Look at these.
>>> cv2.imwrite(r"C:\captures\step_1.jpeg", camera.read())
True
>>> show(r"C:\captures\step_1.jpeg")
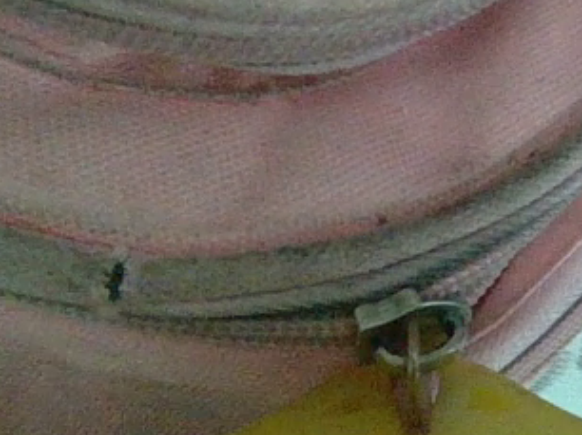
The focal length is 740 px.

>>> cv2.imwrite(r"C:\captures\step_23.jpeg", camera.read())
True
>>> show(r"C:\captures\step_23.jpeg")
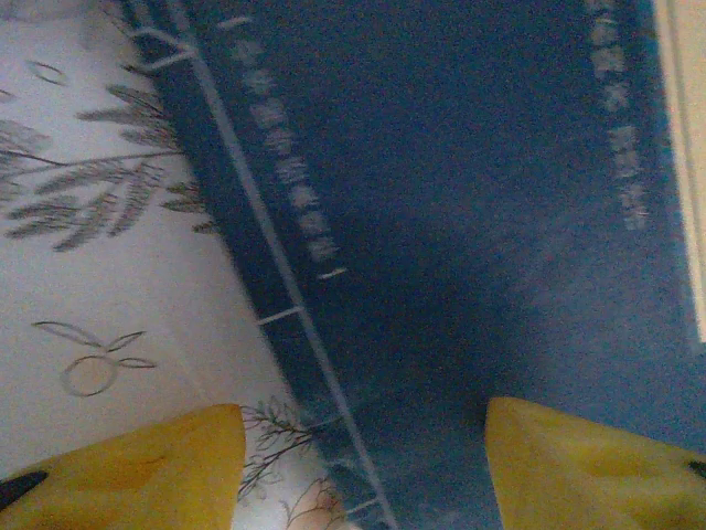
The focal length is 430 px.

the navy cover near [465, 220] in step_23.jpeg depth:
8.9 centimeters.
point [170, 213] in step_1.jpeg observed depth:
10.9 centimeters.
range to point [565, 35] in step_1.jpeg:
11.5 centimeters.
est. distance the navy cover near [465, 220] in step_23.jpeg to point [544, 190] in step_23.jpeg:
1.9 centimeters.
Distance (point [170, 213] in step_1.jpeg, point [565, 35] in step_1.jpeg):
6.8 centimeters.
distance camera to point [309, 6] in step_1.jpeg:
9.9 centimeters.
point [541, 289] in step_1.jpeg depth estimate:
12.6 centimeters.
